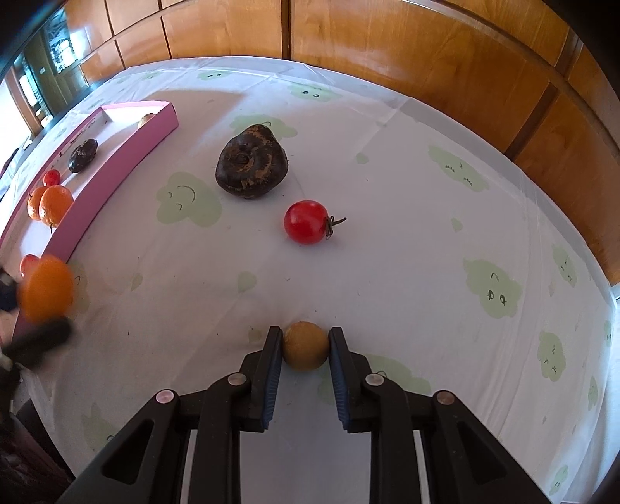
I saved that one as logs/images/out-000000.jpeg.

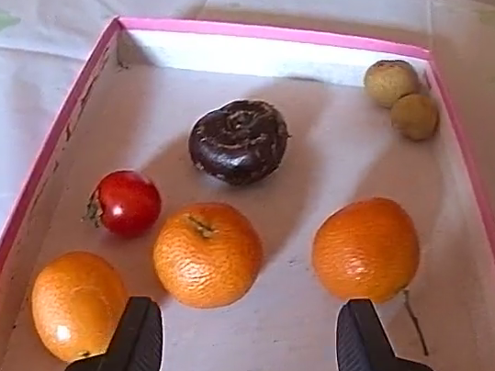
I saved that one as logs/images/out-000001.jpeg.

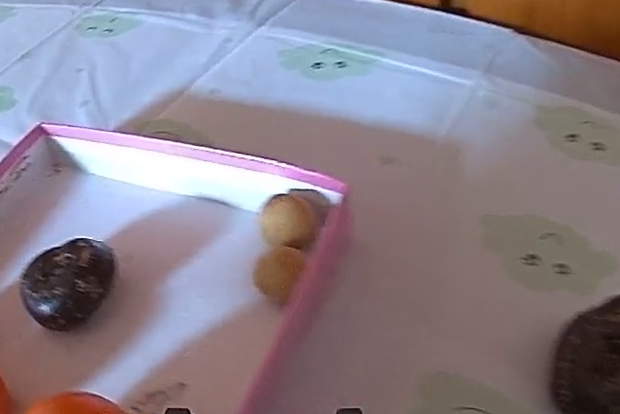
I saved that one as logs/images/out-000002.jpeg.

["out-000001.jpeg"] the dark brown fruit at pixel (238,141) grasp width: 2 in
